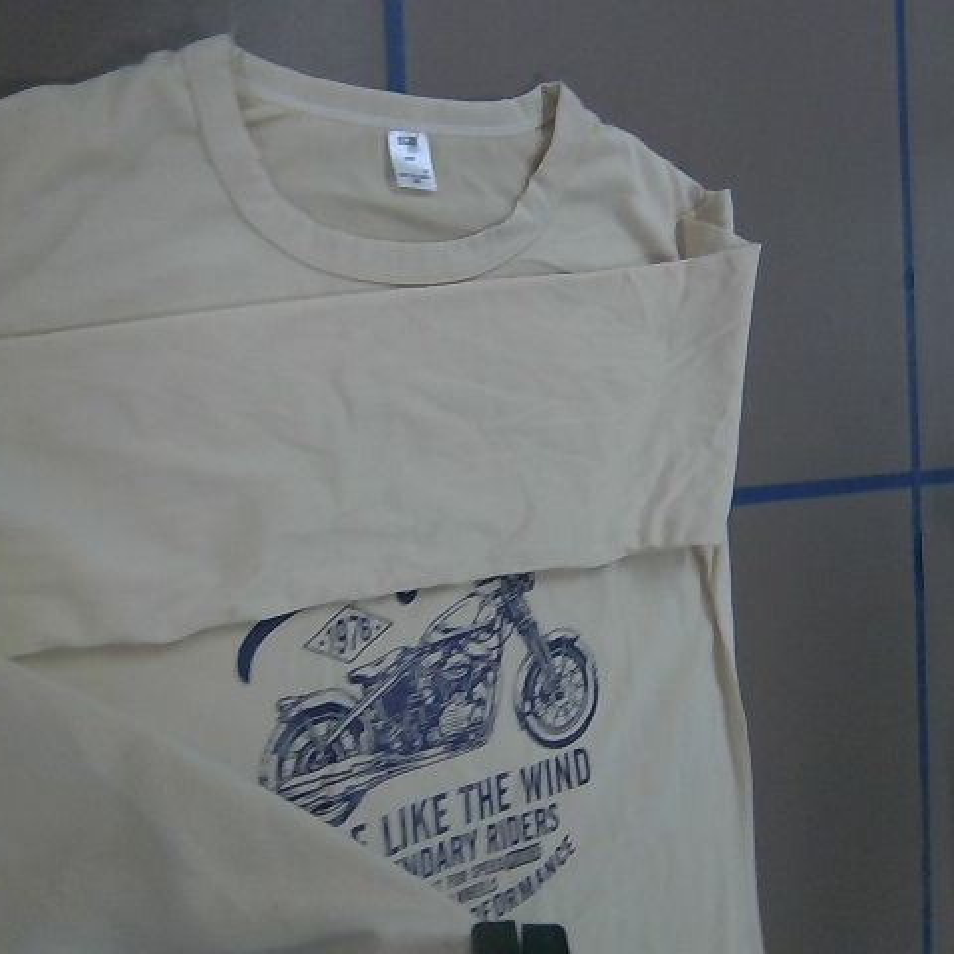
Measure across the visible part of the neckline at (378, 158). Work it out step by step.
Physical span ≈ 8.2 cm
Edge pixels: (361, 278), (388, 91)
Apparent span = √((388 − 361)² + (278 − 91)²) = 189 px
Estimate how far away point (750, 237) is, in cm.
52.9
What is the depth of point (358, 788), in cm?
37.9
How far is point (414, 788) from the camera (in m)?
0.39
